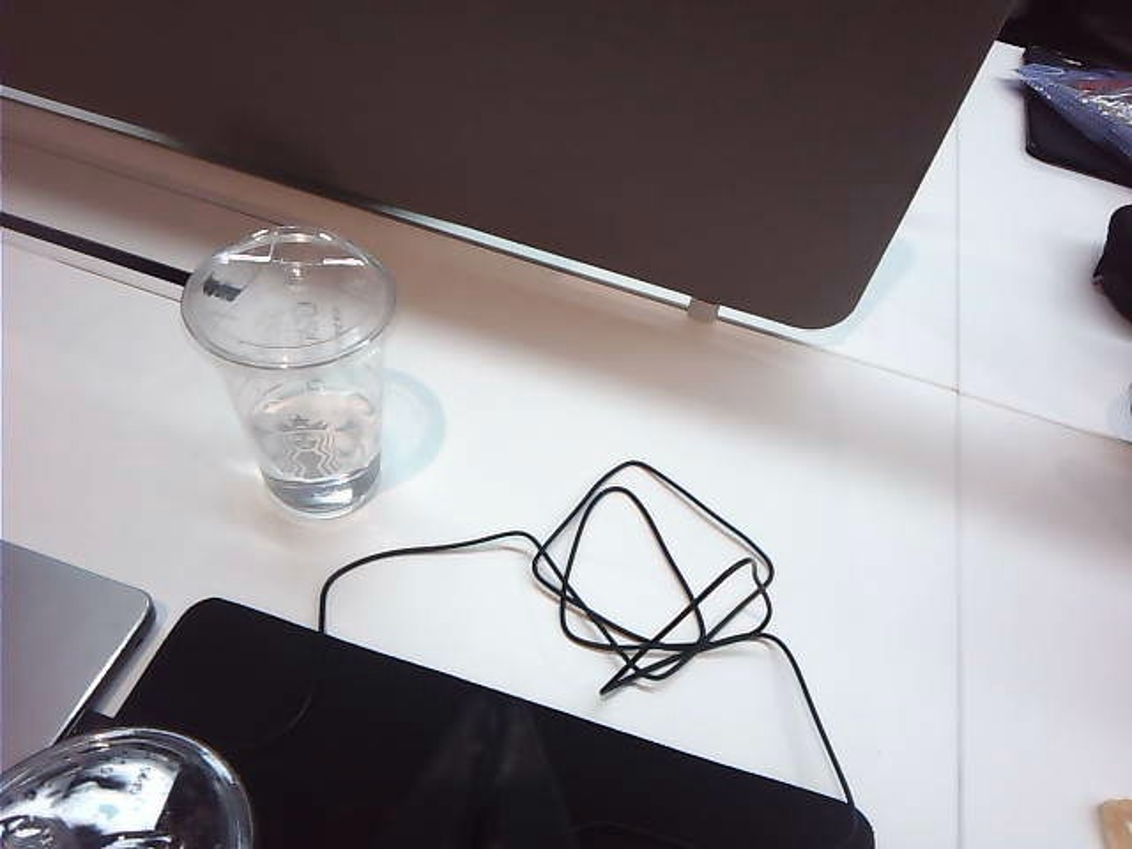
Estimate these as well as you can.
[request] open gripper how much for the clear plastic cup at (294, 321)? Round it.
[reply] approximately 9 cm
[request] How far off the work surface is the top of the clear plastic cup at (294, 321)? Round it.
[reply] approximately 15 cm
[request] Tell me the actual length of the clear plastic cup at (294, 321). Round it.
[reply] approximately 15 cm
